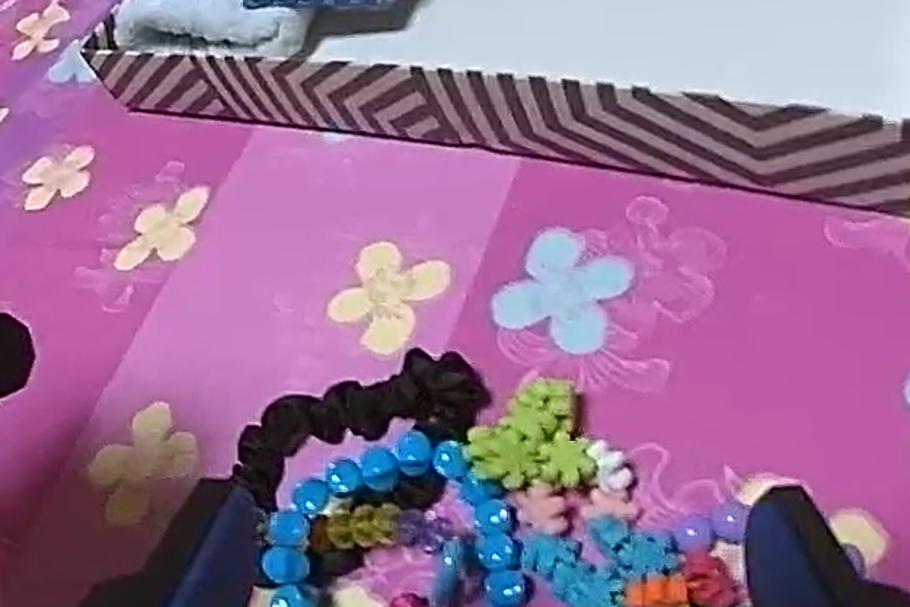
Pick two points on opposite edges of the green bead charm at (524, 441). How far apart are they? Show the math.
Physical size ≈ 2.5 cm
Edge pixels: (470, 456), (574, 428)
Apparent size = √((574 - 470)² + (456 - 428)²) = 108 px
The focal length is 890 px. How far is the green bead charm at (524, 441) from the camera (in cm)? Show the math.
Depth = focal length × physical size / apparent size = 890 × 2.5 / 108 = 20.6 cm
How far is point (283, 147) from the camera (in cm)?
32.2
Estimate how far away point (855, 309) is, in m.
0.214
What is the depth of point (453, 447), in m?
0.211
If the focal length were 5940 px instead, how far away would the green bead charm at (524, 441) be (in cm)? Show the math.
Depth = focal length × physical size / apparent size = 5940 × 2.5 / 108 = 137.5 cm
